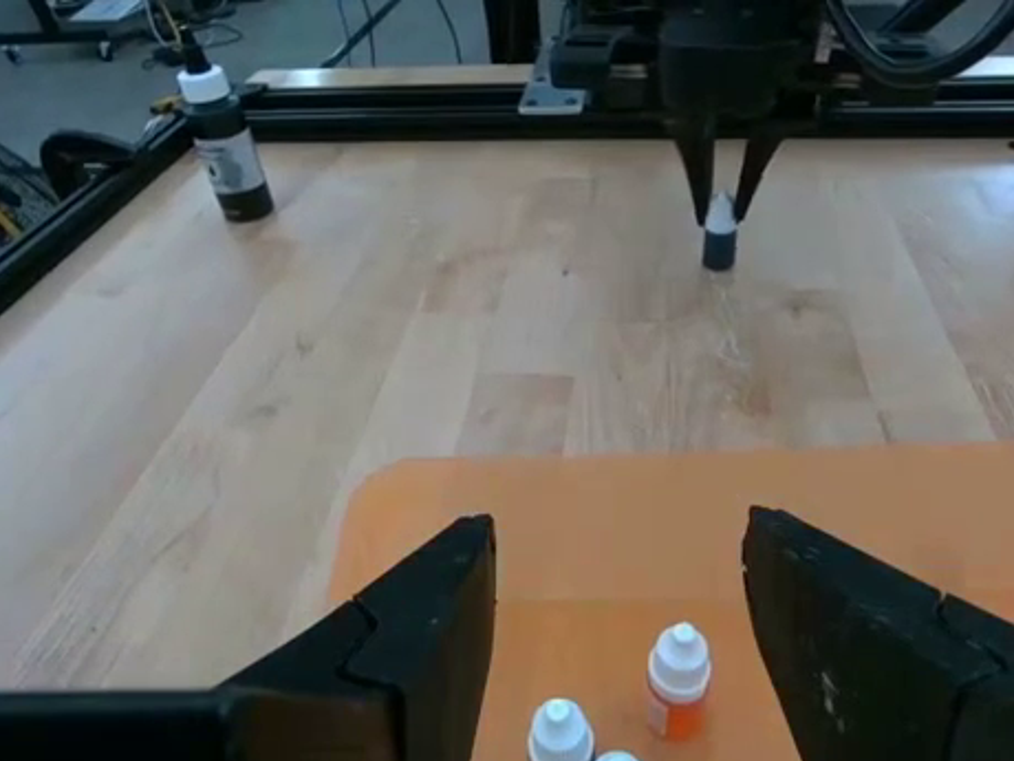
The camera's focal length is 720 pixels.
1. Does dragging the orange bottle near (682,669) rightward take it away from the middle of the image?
Yes
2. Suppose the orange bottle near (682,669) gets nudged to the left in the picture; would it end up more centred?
Yes
